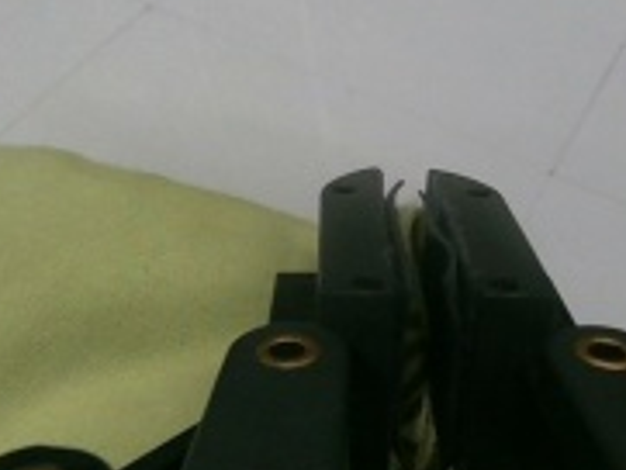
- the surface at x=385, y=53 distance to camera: 20.1 cm
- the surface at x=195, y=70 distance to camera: 19.9 cm
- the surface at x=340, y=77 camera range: 19.6 cm
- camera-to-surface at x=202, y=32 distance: 20.8 cm
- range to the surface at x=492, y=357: 7.8 cm
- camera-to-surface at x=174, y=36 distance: 20.8 cm
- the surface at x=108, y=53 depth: 20.5 cm
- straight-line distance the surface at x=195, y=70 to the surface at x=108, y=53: 2.5 cm
